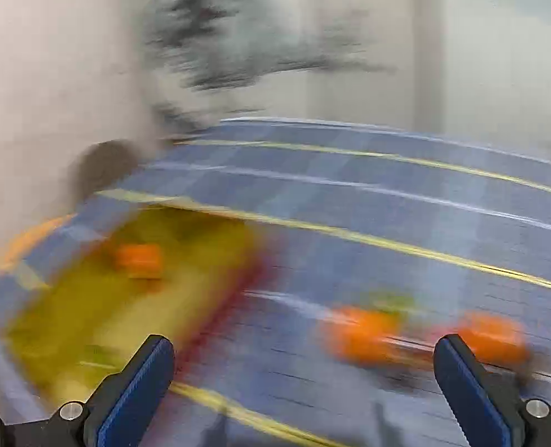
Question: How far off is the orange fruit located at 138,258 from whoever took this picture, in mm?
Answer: 344 millimetres

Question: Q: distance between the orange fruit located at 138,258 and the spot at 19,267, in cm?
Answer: 26.5 centimetres

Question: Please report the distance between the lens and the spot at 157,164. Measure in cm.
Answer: 63.9 centimetres

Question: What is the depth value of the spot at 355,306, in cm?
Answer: 28.1 centimetres

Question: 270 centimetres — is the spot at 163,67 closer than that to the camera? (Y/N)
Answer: Y

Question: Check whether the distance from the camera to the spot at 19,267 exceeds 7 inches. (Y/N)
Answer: Y

